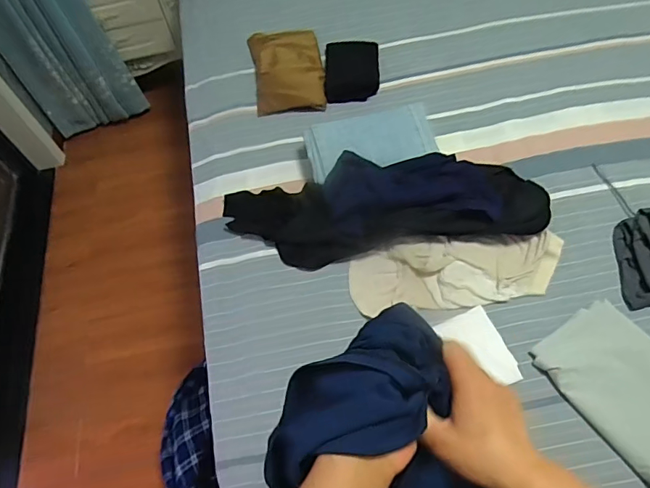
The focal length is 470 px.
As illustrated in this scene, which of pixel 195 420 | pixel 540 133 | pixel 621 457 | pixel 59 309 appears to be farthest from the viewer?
pixel 59 309

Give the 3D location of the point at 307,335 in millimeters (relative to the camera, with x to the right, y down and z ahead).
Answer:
(-33, 169, 871)

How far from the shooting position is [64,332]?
1.51 metres

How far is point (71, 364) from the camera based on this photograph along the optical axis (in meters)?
1.44

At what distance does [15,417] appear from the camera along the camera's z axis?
4.471ft

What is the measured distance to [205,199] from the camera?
42.84 inches

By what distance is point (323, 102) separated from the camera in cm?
117.7

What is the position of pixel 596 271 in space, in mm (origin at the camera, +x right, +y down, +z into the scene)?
(512, 51, 885)

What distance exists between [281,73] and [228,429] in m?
0.86

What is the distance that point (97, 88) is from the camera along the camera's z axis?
6.119 feet

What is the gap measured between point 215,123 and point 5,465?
3.624ft

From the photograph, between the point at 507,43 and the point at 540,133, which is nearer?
the point at 540,133

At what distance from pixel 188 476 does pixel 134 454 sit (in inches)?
11.27

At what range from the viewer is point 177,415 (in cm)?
118.9

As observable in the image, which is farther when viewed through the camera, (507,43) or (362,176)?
(507,43)

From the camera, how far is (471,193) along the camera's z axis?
3.008 ft

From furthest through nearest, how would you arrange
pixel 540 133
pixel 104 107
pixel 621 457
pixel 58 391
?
1. pixel 104 107
2. pixel 58 391
3. pixel 540 133
4. pixel 621 457

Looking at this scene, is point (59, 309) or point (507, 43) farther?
point (59, 309)

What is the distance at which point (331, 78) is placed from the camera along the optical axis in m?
1.21

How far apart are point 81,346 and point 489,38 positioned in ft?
4.97

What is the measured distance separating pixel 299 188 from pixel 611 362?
654 millimetres

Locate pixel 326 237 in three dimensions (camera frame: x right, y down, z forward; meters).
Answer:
(0.002, -0.014, 0.934)

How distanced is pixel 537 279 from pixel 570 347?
0.14 meters
